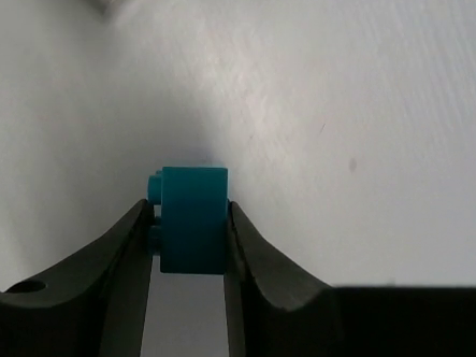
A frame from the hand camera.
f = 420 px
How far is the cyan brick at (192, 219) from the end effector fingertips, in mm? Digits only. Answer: 27
